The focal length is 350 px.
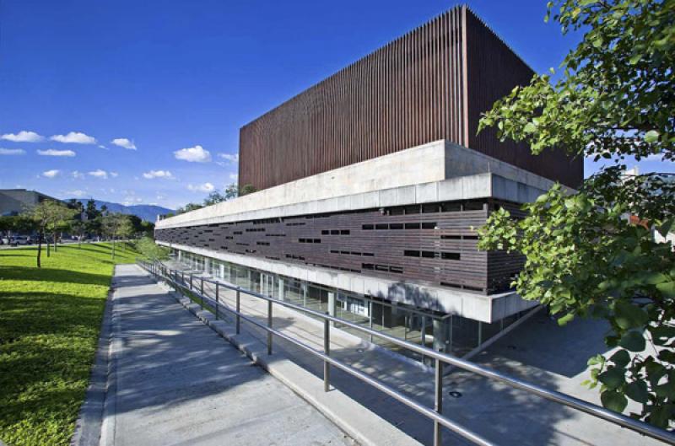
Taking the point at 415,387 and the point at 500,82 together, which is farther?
the point at 500,82

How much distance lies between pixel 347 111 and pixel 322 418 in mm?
18050

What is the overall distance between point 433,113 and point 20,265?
24426 mm

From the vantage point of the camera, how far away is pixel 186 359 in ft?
15.9

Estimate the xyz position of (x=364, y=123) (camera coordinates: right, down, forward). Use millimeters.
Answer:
(1446, -5248, 18203)

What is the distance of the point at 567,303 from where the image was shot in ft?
6.20

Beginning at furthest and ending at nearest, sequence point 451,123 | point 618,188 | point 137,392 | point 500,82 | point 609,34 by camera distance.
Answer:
point 500,82, point 451,123, point 137,392, point 618,188, point 609,34

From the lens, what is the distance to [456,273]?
7.71 m

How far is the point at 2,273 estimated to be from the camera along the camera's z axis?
15641mm

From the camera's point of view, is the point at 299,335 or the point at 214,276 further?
the point at 214,276

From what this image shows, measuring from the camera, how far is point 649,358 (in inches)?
56.3

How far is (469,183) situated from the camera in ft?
24.7

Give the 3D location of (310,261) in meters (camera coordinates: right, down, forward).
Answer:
(-1.07, 1.51, 13.42)

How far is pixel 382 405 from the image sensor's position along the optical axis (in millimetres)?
7359

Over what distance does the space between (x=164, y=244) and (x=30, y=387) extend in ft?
153

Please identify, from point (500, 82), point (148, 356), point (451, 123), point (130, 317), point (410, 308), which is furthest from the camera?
point (500, 82)

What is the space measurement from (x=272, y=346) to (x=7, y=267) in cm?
2100

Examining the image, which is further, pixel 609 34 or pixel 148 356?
pixel 148 356

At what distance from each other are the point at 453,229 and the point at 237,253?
1589cm

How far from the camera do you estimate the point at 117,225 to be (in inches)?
2071

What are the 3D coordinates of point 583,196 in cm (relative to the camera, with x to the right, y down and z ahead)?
(149, -16, 209)

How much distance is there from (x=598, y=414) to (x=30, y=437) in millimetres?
4340

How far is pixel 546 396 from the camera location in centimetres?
171
